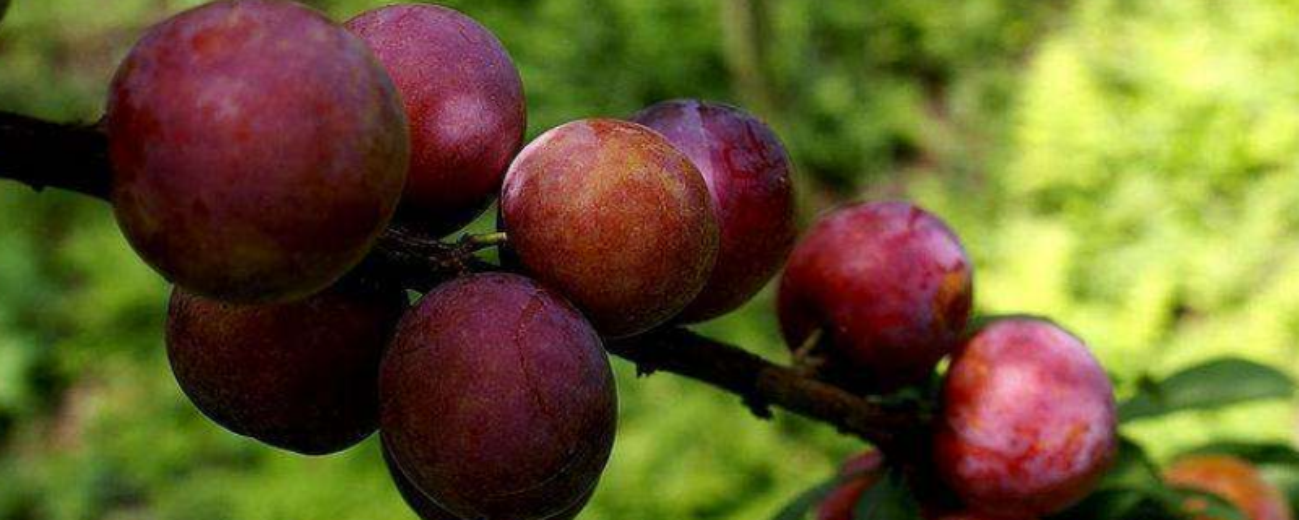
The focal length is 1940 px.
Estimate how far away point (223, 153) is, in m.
0.32
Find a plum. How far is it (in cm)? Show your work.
Pixel: (286, 364)
Edges: (168, 358), (377, 368)
Apparent span = sqrt((377 - 168)^2 + (368 - 358)^2) = 209 px
Actual span: about 4.1 cm
Depth = focal length * actual span / apparent span = 1940 * 4.1 / 209 = 38.1 cm
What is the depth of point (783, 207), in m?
0.43
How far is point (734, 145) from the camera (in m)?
0.43
